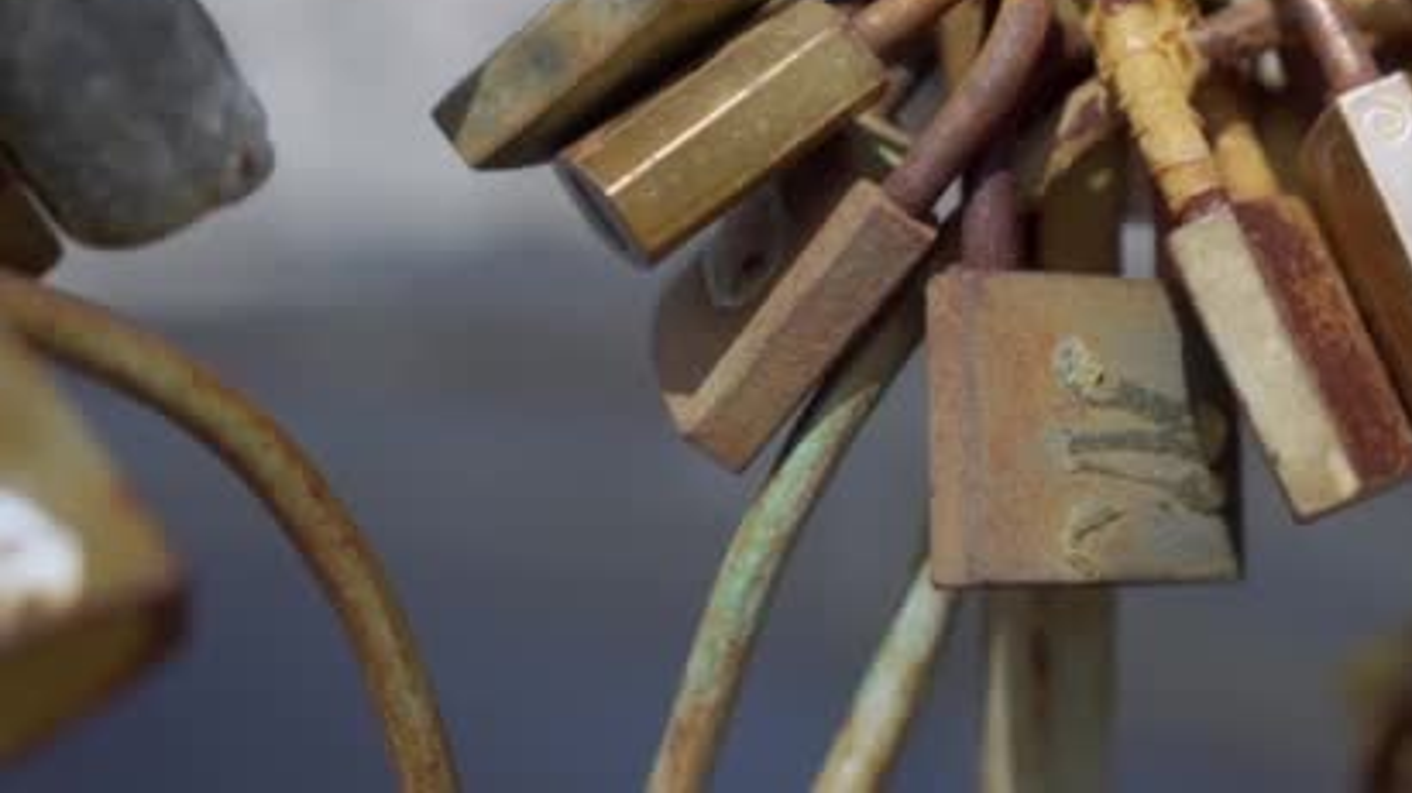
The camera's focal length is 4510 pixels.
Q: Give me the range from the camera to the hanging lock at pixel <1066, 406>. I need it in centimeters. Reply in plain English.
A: Estimated at 51.7 centimetres.
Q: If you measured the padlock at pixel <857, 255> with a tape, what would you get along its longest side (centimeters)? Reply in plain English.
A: It's about 6.4 centimetres long.
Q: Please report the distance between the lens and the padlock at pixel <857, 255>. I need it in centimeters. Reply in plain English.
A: Roughly 51.6 centimetres.
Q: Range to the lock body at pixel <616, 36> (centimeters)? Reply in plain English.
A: The depth is 51.6 centimetres.
